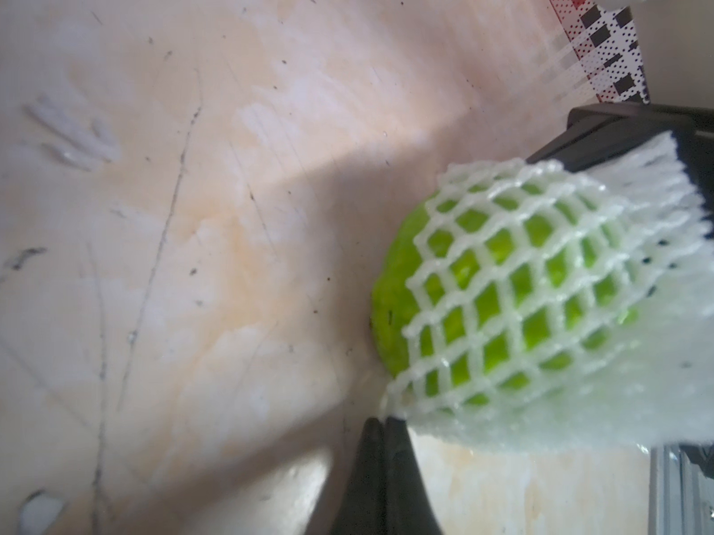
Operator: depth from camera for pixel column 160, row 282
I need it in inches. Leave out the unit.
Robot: 3.2
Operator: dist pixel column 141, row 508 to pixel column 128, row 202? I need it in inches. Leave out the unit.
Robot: 2.6
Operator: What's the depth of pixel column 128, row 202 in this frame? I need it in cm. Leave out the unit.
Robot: 8.2
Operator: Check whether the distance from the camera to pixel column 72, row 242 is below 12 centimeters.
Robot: yep
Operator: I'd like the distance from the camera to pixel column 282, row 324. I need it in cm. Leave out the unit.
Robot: 9.4
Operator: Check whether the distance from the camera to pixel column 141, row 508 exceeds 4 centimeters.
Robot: yep
